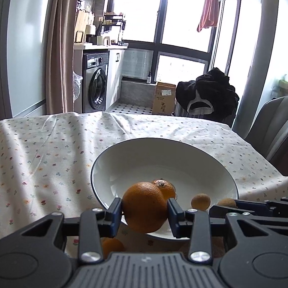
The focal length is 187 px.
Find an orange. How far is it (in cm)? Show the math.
Location: (145, 207)
Edges: (140, 182), (148, 232)
Size in the image = √((148 − 140)² + (232 − 182)²) = 51 px
Physical size ≈ 3.8 cm
Distance from the camera = focal length × physical size / size in the image = 187 × 3.8 / 51 = 13.9 cm
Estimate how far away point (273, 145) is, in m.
0.89
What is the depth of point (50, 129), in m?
0.39
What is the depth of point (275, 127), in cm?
95.3
